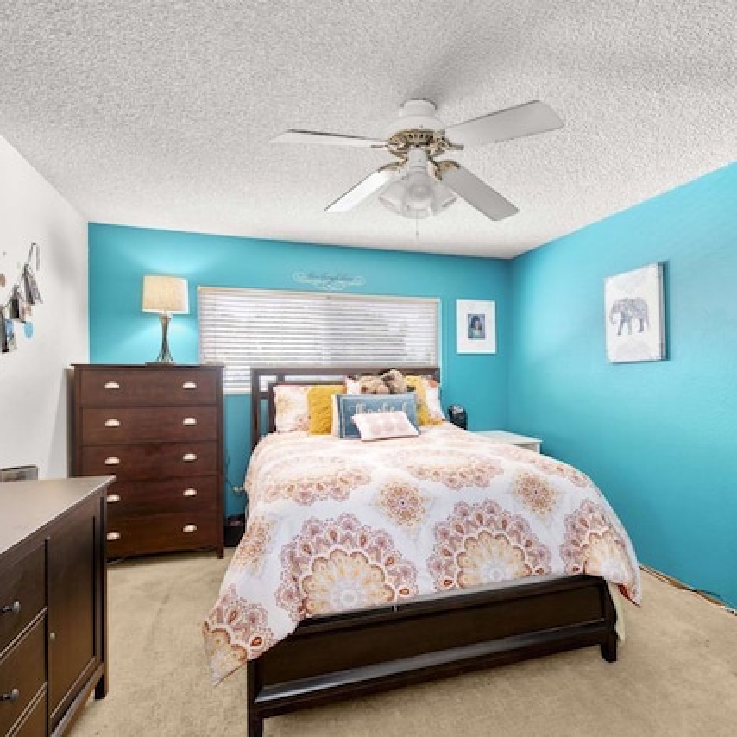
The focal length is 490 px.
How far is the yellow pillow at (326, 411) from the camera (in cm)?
351.0
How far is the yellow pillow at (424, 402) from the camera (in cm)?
375.8
